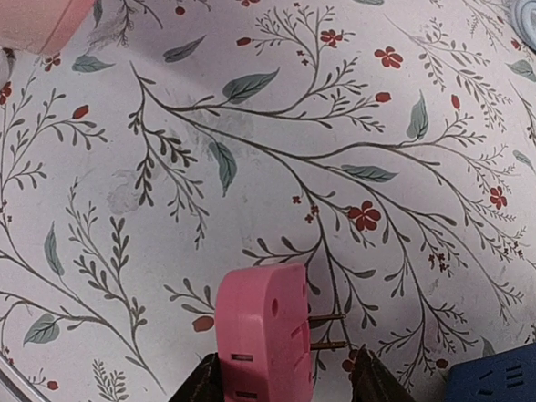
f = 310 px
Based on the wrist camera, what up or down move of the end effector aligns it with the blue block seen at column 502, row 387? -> Moving 2.6 centimeters down aligns it.
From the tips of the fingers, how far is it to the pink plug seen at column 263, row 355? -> 1.7 centimeters, roughly.
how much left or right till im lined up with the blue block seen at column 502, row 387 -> About 9.4 centimeters to the right.
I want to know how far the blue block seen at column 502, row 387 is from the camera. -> Close to 9.7 centimeters.
